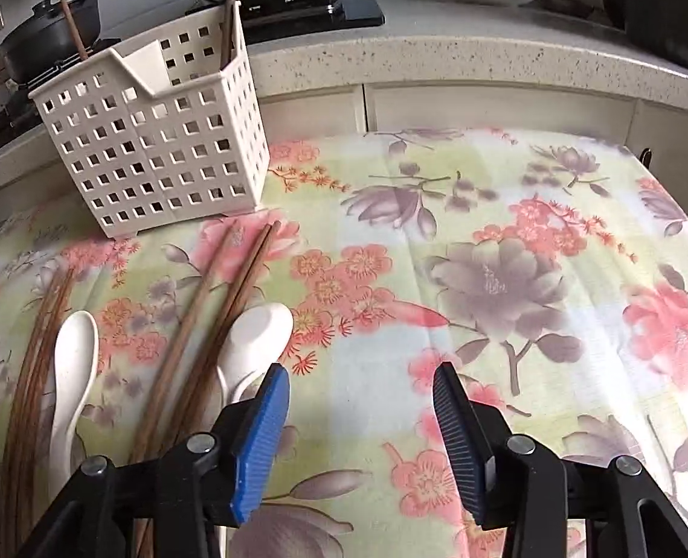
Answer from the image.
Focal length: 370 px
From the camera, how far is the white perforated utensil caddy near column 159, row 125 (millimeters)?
Roughly 203 millimetres.
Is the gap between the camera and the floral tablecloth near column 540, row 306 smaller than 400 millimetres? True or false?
true
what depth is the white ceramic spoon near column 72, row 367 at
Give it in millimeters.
Close to 172 millimetres.
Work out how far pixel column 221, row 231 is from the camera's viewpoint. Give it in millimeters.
About 254 millimetres from the camera.
